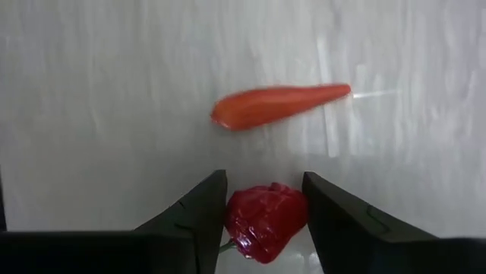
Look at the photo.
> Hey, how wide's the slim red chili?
1.4cm
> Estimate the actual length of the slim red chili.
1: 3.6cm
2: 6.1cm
2
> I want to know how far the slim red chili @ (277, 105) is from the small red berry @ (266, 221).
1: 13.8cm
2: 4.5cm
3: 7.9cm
2
